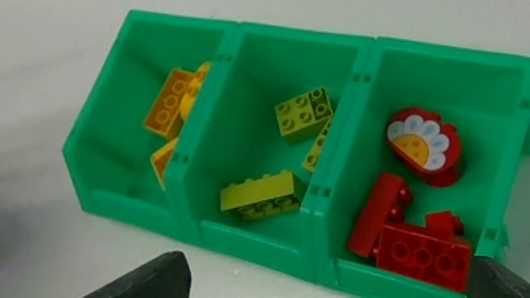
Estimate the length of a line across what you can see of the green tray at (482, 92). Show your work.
Actual size ~ 17.7 cm
Opposite edges: (264, 263), (336, 35)
Size in pixels = sqrt((336 - 264)**2 + (263 - 35)**2) = 239 px
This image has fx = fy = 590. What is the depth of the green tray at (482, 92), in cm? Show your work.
Distance = focal length * actual size / size in pixels = 590 * 17.7 / 239 = 43.7 cm
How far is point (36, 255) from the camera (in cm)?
56.4
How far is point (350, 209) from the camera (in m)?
0.419
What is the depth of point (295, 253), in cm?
42.5
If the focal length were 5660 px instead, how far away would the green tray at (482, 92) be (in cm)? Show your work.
Distance = focal length * actual size / size in pixels = 5660 * 17.7 / 239 = 419.2 cm
